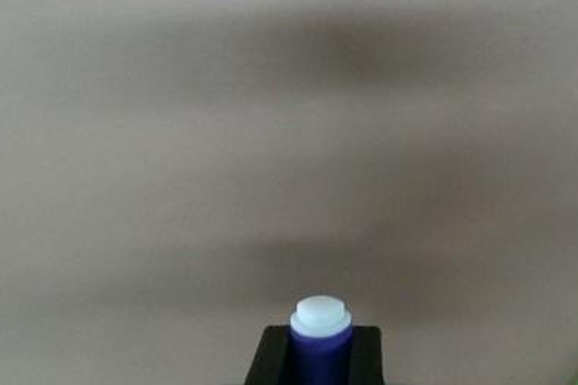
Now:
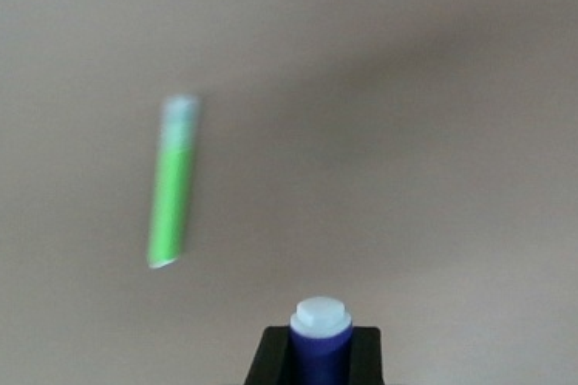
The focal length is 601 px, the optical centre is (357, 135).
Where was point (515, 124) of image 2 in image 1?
out of view
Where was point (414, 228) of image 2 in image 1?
out of view
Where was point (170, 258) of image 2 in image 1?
out of view
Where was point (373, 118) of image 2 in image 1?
out of view
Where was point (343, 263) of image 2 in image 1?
out of view
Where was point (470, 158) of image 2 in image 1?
out of view
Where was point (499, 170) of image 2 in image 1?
out of view
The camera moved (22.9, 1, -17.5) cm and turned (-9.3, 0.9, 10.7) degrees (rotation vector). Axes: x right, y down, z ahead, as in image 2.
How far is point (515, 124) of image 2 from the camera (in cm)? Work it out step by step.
Match in image 1: out of view, so can't triangulate
Depth ≈ 40.4 cm
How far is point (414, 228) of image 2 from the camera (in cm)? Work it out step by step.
Match in image 1: out of view, so can't triangulate
Depth ≈ 43.9 cm
